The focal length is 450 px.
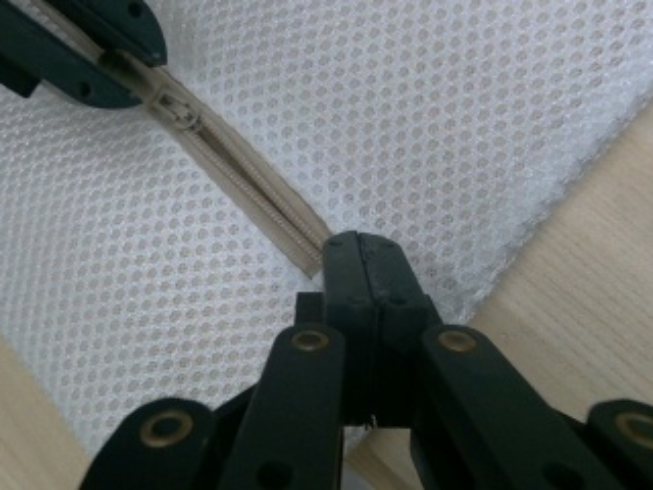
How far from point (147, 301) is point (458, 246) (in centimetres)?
8.2

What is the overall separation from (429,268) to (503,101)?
48mm

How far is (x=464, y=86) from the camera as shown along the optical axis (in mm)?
113

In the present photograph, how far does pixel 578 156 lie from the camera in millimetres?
106

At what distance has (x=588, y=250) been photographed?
10.5 centimetres

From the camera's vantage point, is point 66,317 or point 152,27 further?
point 66,317

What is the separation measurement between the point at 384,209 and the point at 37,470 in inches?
4.61

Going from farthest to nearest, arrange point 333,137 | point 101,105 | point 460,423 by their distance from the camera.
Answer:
point 333,137 → point 101,105 → point 460,423

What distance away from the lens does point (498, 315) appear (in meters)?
0.107

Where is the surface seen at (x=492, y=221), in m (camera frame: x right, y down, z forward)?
(0.040, -0.006, 0.108)

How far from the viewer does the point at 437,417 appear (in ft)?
0.210

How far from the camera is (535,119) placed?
109 mm

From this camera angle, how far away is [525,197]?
0.351 ft

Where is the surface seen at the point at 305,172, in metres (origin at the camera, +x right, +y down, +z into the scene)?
(-0.006, -0.019, 0.117)

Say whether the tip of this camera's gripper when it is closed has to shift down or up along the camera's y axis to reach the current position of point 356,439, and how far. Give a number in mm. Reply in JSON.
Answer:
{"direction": "down", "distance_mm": 40}

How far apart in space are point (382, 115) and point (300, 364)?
7.5cm

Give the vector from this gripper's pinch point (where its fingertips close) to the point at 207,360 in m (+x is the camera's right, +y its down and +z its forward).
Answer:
(-0.038, 0.024, 0.002)

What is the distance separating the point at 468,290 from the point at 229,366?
61mm

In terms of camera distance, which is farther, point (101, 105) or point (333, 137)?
point (333, 137)

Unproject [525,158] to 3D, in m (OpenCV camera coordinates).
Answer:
(0.048, -0.021, 0.108)

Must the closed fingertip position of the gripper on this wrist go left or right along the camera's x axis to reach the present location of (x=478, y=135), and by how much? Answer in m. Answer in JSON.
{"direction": "right", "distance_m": 0.031}

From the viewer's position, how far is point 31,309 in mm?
125

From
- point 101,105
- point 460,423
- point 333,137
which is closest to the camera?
point 460,423

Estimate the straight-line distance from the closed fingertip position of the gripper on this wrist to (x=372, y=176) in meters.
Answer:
0.024

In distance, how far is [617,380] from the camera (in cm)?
10.1

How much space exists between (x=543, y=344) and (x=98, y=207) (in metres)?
0.123

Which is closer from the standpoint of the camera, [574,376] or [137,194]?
[574,376]
